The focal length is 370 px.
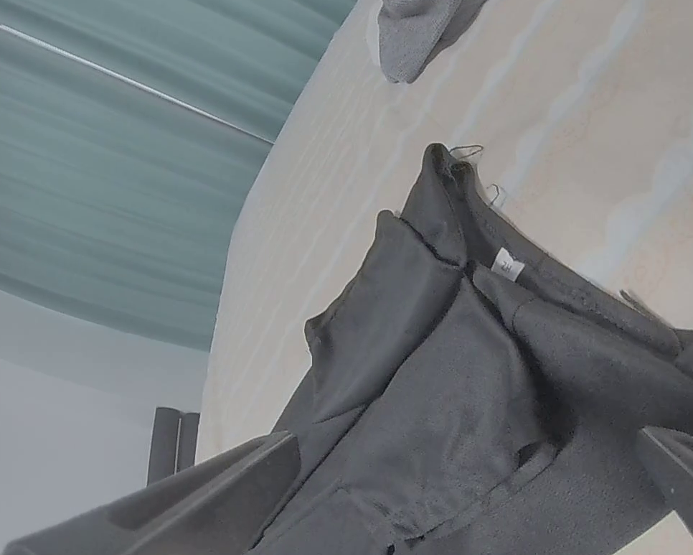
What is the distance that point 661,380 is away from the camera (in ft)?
0.28

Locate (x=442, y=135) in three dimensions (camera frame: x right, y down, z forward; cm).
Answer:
(6.9, -10.9, 26.5)

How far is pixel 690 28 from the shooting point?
9.5 cm

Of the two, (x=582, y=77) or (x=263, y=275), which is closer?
(x=582, y=77)

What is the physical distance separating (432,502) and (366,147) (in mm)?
357

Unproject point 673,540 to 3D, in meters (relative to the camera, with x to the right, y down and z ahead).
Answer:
(0.090, 0.083, 0.069)

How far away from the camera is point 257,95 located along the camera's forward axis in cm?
154.1

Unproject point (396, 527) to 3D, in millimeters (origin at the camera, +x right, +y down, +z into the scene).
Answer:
(19, 129, 173)

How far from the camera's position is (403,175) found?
30.4cm

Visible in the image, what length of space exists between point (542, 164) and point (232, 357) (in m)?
0.71

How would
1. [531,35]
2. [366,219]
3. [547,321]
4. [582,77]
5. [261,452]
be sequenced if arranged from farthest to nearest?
[366,219] → [531,35] → [582,77] → [547,321] → [261,452]

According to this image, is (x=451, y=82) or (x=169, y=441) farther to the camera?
(x=169, y=441)

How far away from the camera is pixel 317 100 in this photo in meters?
0.85

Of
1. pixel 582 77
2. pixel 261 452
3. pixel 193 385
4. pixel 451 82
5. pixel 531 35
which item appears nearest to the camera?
pixel 261 452

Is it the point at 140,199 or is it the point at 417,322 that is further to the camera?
the point at 140,199

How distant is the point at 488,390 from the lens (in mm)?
149

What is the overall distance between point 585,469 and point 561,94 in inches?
7.16

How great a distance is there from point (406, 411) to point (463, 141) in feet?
0.58

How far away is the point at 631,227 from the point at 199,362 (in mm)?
2979

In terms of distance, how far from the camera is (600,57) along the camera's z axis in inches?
5.54

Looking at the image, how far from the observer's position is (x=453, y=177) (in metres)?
0.22

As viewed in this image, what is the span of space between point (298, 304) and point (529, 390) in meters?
0.35

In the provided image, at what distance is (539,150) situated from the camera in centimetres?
16.8
